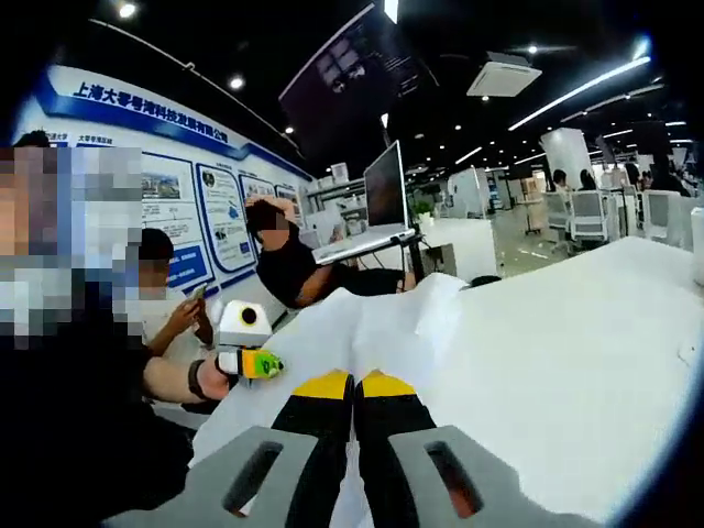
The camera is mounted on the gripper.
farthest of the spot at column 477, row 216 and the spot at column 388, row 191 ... The spot at column 477, row 216
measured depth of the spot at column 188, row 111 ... 1.40 meters
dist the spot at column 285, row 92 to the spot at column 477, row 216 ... 2.76 meters
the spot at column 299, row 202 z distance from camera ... 4.32 meters
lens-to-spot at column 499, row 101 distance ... 2.62 meters
